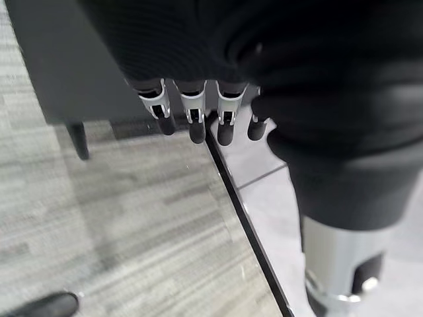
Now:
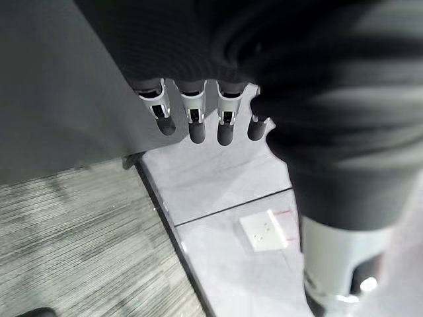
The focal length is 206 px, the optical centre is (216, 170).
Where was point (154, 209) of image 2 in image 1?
[219, 174]
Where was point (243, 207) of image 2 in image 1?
hidden
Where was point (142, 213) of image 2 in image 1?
[209, 176]
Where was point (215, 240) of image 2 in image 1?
[276, 202]
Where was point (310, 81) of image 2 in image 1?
on the gripper
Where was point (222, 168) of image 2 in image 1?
hidden
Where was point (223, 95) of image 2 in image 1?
on the gripper
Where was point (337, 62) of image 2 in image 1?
on the gripper
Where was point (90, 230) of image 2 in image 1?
[171, 182]
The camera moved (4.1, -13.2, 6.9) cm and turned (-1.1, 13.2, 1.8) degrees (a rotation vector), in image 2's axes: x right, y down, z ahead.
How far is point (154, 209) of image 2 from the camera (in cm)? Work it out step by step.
In image 1: (219, 174)
Lens distortion: small
Without the rotation = (219, 174) rotated by (1.1, -13.2, -1.8) degrees = (171, 171)
Disparity in y = 171 - 209 = -38 px
Pixels from centre = 171 - 170 = 1 px
Depth = (focal length × move down - pixels from centre × move ahead) / disparity = (206 × (-13.2) - 1 × 6.9) / (-38) = (-2719.2 - 6.9) / (-38) = -2726.1 / (-38) = 71.7 cm
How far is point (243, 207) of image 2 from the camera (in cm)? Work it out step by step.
In image 1: hidden, so can't triangulate
Depth ≈ 54.1 cm
